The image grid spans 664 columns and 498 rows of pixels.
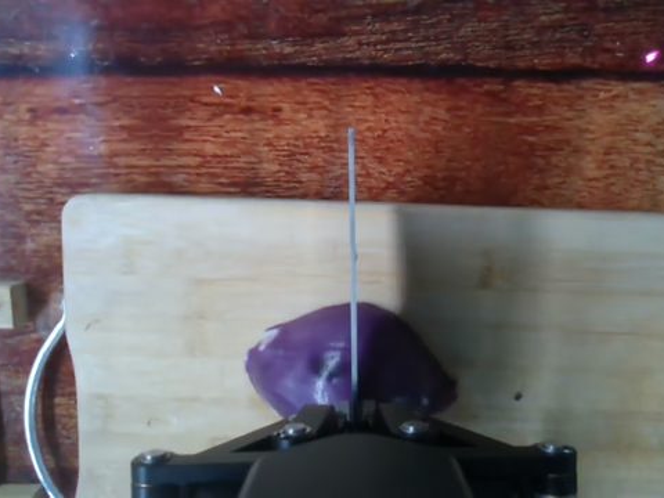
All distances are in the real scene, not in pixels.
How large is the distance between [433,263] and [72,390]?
198 mm

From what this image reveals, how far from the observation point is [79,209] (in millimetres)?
304

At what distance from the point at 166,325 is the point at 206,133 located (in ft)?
0.316

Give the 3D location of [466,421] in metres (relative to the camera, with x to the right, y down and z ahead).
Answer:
(0.067, 0.086, 0.310)

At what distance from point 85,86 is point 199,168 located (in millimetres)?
66

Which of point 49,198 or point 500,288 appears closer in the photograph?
point 500,288

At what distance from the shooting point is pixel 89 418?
32.0cm

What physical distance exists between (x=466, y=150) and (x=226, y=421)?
181 mm

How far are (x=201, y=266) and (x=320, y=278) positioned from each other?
0.058 m

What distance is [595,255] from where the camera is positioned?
0.296 m

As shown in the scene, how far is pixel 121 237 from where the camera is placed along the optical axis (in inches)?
12.00

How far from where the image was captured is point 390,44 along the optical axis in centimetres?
30.1

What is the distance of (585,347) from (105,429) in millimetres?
241

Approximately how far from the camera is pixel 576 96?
300 mm

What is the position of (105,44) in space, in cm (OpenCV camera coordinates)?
(-10.8, -9.8, 30.7)

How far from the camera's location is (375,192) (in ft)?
1.024

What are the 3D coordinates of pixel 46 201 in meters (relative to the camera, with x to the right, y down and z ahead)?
(-0.142, -0.024, 0.320)

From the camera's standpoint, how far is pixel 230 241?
11.92 inches

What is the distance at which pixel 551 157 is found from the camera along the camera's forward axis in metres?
0.305
